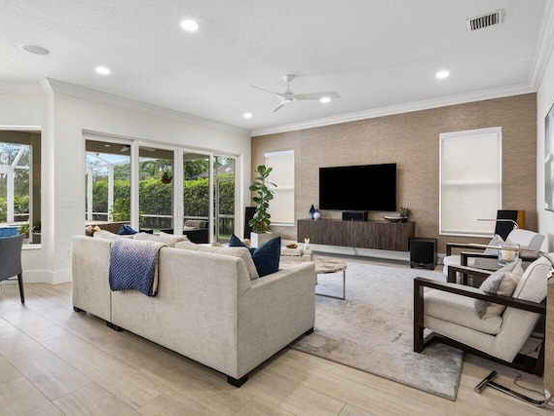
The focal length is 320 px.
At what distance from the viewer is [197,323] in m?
2.17

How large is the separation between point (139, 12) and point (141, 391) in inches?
122

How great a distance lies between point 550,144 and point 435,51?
62.4 inches

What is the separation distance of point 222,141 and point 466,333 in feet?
20.1

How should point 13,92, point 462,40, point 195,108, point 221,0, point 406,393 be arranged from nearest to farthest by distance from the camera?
point 406,393 < point 221,0 < point 462,40 < point 13,92 < point 195,108

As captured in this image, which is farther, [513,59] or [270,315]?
[513,59]

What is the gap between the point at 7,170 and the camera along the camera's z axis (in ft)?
16.0

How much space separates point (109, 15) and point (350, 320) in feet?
12.1

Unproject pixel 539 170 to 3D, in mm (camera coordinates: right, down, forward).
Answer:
(3665, -529, 4389)

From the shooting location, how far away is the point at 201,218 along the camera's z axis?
22.8 ft

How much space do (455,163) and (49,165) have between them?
6.45 meters

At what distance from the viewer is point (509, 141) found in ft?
15.9

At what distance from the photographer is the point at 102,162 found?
17.5 feet

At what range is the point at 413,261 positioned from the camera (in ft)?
17.6

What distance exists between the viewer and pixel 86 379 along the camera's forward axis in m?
2.11

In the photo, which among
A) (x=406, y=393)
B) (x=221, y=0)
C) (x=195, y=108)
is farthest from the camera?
(x=195, y=108)

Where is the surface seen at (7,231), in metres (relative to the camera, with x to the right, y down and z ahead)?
(-3.96, 0.34, 4.66)

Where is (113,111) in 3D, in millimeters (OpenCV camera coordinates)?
(-2719, -1602, 5271)

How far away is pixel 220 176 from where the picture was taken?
24.4 ft

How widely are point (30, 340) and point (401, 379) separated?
9.77ft

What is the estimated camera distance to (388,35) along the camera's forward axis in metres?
3.30

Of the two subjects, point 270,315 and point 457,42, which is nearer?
point 270,315
